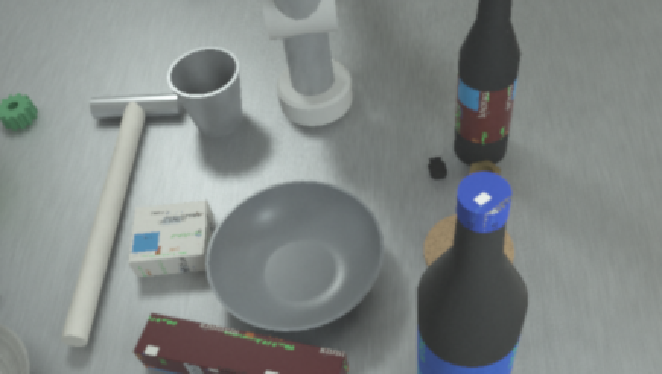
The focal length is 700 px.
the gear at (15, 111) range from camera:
891 millimetres
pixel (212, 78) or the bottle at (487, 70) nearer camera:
the bottle at (487, 70)
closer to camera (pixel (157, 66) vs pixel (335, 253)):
pixel (335, 253)
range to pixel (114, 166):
809 millimetres
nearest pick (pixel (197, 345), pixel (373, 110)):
pixel (197, 345)
